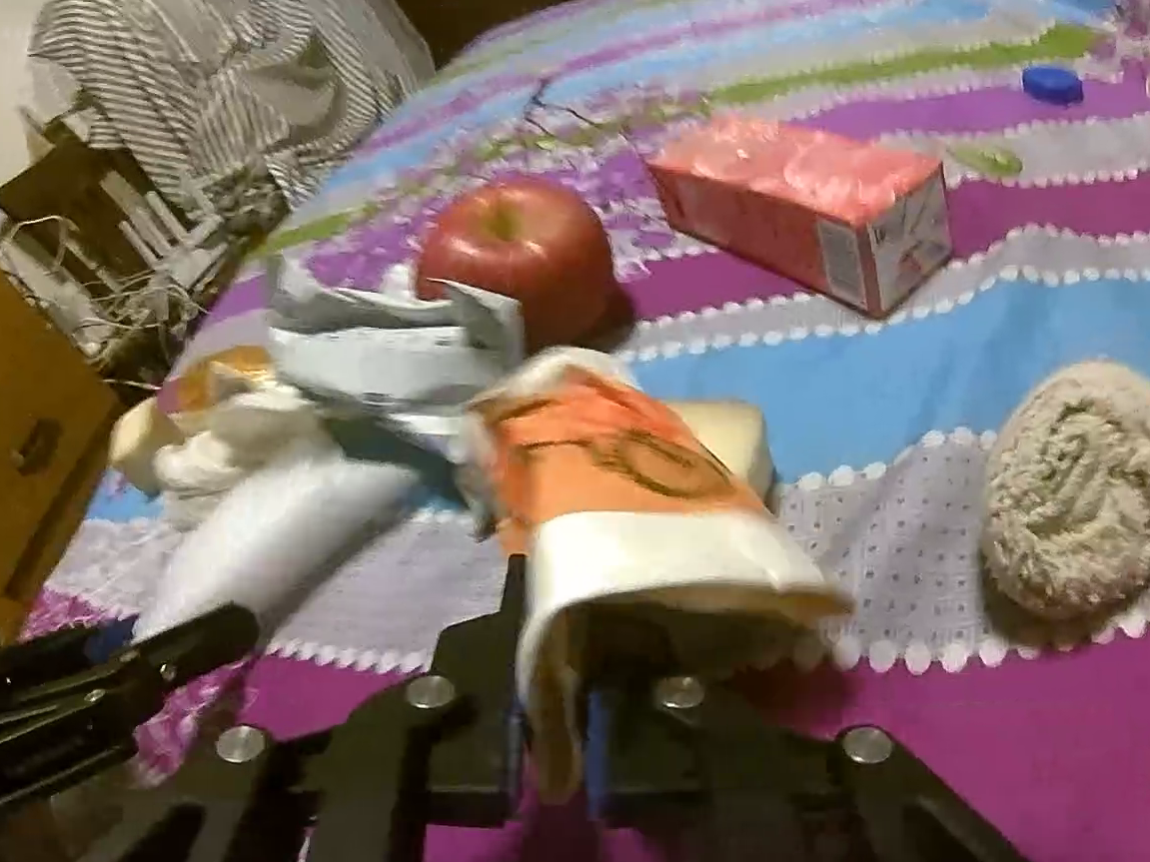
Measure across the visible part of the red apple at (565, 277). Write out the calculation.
True span ≈ 8.1 cm
Edge pixels: (438, 213), (634, 313)
Span in pixels = sqrt((634 - 438)^2 + (313 - 213)^2) = 220 px
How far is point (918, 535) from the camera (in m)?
0.117
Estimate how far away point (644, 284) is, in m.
0.234
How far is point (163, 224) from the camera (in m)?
1.144
